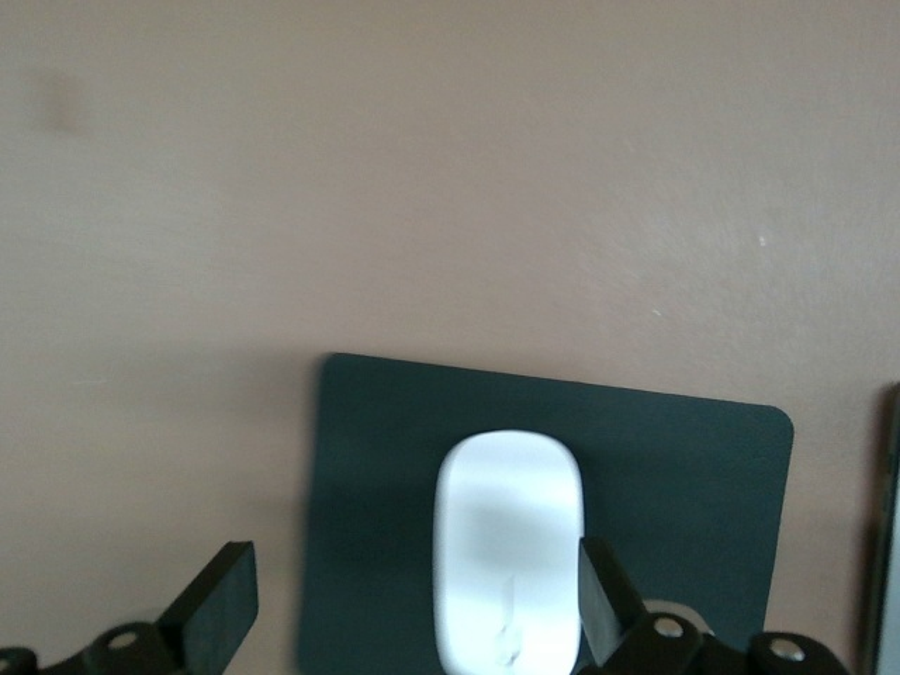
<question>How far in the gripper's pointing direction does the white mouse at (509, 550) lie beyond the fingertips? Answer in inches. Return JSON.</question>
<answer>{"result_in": 2.7}</answer>
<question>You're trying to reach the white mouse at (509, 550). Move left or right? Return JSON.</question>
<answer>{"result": "right"}</answer>
